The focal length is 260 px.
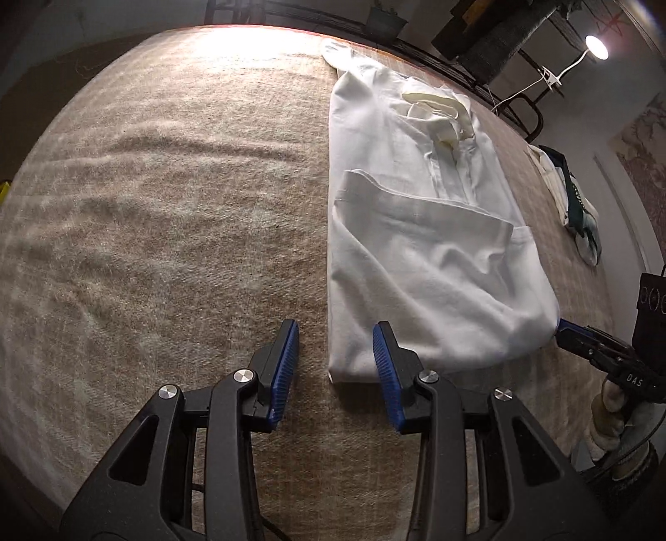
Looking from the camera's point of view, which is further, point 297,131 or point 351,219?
point 297,131

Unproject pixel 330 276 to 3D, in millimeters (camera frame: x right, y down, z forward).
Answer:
(-2, 7, 134)

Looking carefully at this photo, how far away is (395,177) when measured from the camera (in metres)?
0.183

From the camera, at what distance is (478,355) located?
13.3cm

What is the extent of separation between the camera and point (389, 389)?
81 mm

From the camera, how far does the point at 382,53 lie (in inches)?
13.15

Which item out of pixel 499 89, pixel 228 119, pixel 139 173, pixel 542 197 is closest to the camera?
pixel 139 173

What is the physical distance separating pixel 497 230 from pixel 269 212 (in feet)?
0.545

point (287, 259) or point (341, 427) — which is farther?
point (287, 259)

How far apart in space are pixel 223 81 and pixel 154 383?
25.7 cm

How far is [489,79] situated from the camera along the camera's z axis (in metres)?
0.585

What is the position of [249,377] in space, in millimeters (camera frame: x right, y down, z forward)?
(-28, 38, 76)

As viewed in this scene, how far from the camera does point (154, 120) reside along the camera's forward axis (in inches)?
5.93

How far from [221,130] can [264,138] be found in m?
0.036

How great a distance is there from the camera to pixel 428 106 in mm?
222

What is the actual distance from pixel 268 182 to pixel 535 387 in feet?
0.933

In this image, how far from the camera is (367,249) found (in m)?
0.149

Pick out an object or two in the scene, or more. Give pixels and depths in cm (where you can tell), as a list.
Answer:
- beige plaid blanket [167,208]: 12.8 cm
- white shirt [416,233]: 16.3 cm
- green-and-white garment [579,208]
